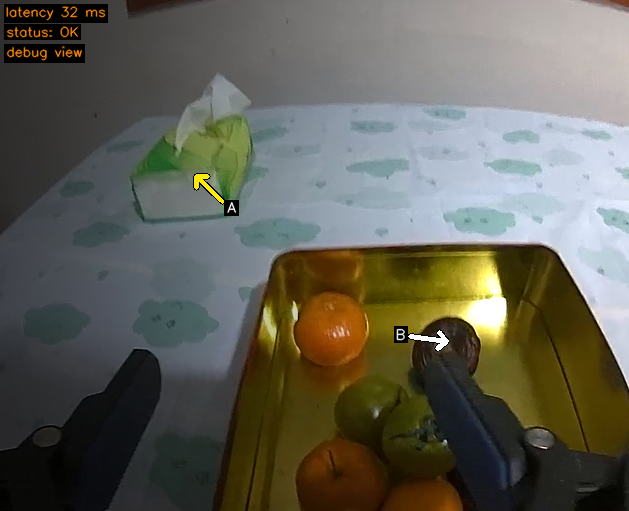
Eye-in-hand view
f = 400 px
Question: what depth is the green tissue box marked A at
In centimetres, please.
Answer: About 34.5 centimeters.

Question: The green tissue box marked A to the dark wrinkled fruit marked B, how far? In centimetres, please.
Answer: About 25.5 centimeters.

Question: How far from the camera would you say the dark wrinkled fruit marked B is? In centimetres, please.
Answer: About 20.2 centimeters.

